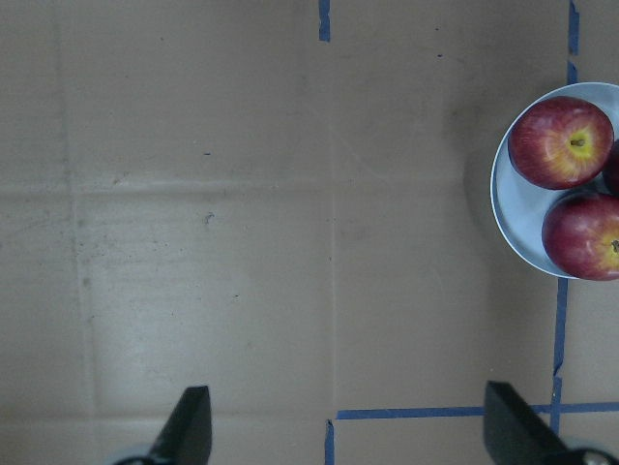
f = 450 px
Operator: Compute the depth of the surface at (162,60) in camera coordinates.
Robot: 417 mm
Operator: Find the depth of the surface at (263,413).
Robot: 460 mm
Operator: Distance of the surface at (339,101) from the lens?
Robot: 424 mm
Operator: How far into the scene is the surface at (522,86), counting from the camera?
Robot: 425 mm
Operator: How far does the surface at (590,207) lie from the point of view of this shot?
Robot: 388 mm
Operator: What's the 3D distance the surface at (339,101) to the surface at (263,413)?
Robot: 322 mm
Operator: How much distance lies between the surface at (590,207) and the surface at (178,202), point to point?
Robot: 375 mm
